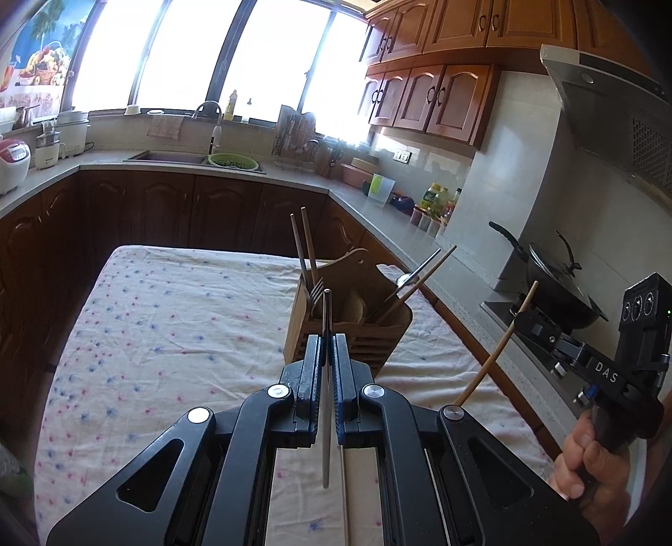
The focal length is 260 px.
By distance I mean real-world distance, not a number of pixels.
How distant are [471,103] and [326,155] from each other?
104.6cm

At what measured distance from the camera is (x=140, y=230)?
1.12 m

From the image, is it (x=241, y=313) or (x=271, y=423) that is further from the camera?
(x=241, y=313)

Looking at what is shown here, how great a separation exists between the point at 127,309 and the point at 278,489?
35.5 cm

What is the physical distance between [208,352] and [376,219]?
89.6 cm

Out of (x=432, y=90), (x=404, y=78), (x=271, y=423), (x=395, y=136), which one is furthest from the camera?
(x=395, y=136)

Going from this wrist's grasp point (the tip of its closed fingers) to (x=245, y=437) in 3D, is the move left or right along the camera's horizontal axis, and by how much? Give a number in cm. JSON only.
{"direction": "left", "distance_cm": 2.3}

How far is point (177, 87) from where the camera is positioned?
128.6 cm

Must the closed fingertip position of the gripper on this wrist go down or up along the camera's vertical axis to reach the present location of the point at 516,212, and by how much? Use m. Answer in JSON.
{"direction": "up", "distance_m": 0.254}

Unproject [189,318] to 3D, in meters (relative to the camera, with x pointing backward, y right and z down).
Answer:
(-0.382, -0.219, 0.069)

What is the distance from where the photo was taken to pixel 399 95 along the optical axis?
1.21 m

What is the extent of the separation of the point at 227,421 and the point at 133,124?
1.99 metres

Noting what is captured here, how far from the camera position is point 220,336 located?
0.37 m

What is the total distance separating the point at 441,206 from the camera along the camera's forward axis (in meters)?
1.24

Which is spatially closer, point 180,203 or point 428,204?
point 180,203

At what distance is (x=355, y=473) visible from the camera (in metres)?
0.24

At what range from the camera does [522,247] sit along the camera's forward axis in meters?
0.70

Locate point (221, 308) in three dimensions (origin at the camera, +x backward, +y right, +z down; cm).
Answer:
(-42.5, -17.8, 5.7)

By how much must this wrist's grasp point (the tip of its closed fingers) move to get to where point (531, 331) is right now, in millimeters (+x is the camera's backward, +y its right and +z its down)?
(-20, 163, 8)

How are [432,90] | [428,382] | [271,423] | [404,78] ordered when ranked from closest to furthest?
[271,423], [428,382], [432,90], [404,78]

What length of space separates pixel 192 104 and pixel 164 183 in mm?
885

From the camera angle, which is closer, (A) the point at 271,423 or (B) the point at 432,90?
(A) the point at 271,423

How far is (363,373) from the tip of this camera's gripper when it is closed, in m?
0.04

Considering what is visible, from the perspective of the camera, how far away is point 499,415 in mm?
357

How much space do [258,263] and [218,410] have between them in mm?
363

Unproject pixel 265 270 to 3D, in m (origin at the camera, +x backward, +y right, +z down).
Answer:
(-0.563, -0.127, -0.011)

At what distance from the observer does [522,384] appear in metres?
0.39
